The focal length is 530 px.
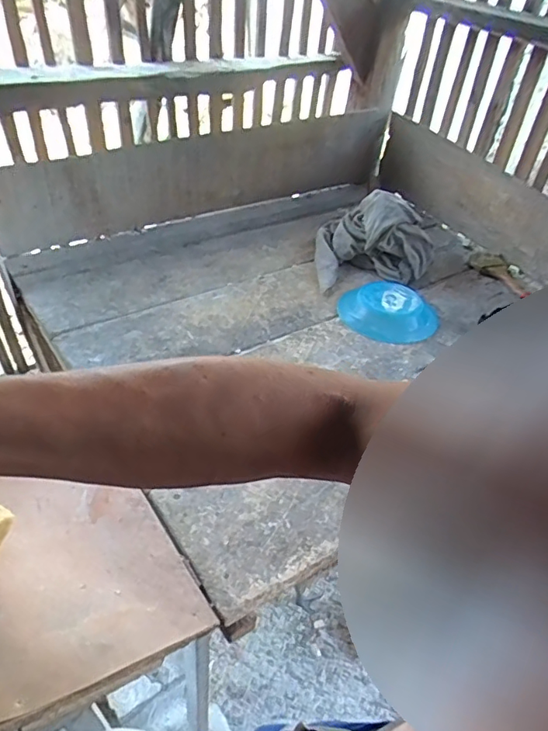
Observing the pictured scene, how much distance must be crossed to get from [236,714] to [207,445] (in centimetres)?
116.5

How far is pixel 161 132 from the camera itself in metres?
1.063

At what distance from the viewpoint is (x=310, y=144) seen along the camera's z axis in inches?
47.07

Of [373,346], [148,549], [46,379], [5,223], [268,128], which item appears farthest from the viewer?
[268,128]

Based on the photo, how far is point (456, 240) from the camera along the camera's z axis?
1095 mm

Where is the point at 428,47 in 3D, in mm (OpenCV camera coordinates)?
(300, -615, 1022)

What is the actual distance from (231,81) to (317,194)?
0.329m

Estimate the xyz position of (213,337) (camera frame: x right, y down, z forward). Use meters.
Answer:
(-0.094, -0.043, 0.824)

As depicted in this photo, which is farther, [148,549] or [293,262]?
[293,262]

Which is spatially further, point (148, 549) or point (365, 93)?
point (365, 93)

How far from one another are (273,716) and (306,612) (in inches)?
9.36

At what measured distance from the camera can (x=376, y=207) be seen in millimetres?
930

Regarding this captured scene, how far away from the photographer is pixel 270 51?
3.559 ft

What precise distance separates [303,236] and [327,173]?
9.39 inches

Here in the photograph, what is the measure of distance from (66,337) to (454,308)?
636 mm

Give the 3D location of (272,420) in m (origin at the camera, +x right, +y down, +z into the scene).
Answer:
(-0.001, 0.030, 0.293)

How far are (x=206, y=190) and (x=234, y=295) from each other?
312 mm

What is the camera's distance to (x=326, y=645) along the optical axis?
1291mm

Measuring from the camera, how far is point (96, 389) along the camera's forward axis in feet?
0.909

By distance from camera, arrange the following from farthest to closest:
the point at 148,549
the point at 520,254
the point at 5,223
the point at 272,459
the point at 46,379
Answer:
the point at 520,254 → the point at 5,223 → the point at 148,549 → the point at 272,459 → the point at 46,379

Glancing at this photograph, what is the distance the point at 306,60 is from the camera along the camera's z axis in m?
1.109

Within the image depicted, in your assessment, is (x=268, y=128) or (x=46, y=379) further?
(x=268, y=128)

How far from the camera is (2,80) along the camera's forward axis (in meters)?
0.792
